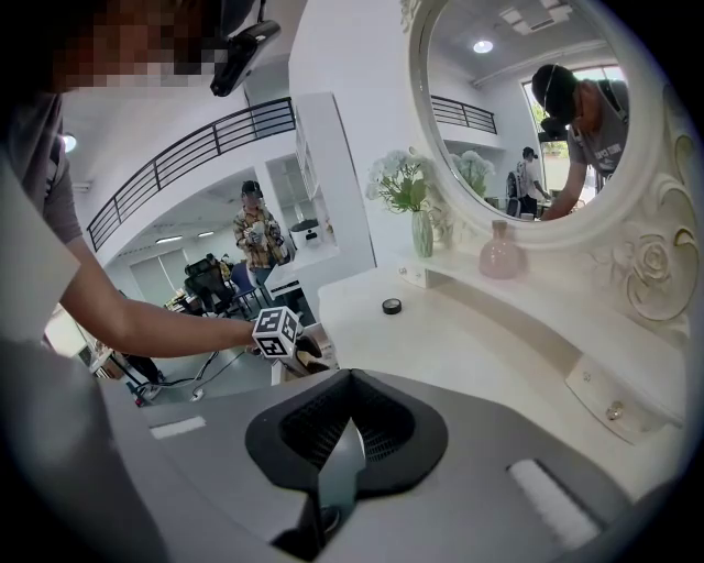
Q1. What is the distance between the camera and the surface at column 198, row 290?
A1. The surface at column 198, row 290 sits 71.8 in from the camera.

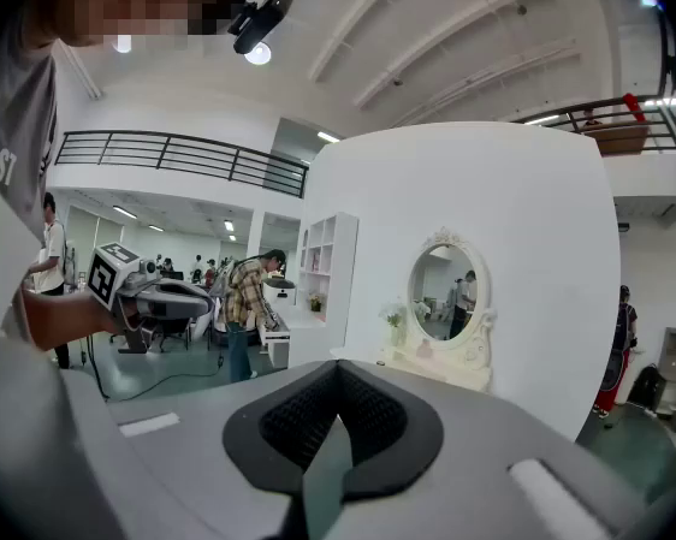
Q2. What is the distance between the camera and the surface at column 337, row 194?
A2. The surface at column 337, row 194 sits 95.6 in from the camera.

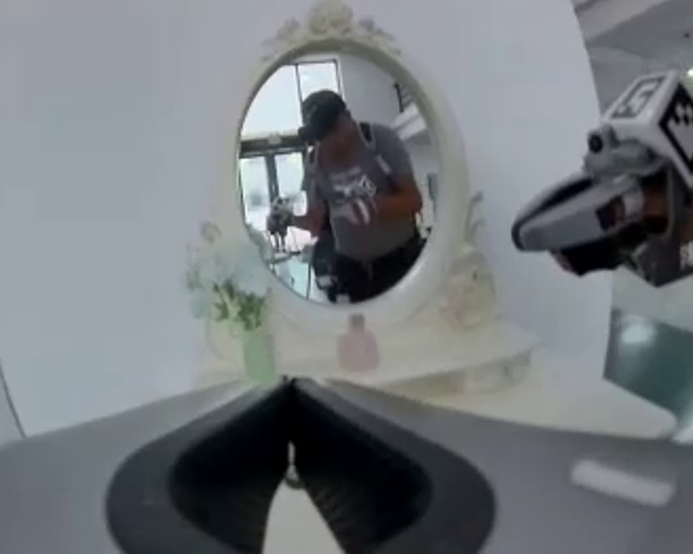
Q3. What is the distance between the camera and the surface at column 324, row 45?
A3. The surface at column 324, row 45 sits 22.2 in from the camera.

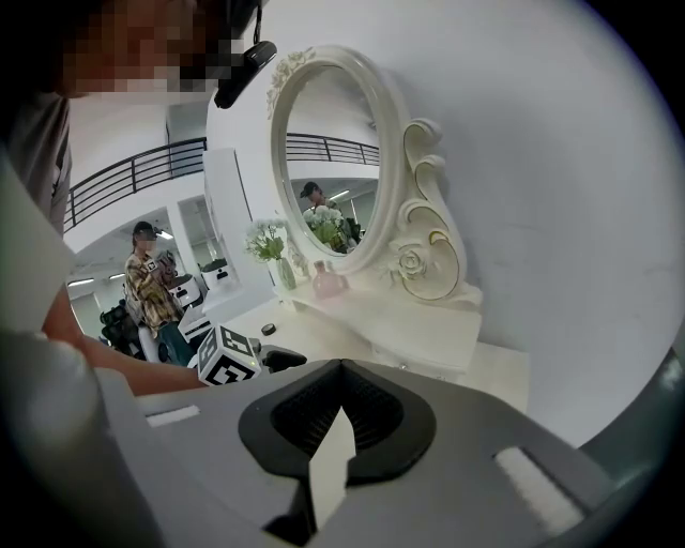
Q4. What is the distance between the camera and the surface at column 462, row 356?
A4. The surface at column 462, row 356 sits 7.0 in from the camera.

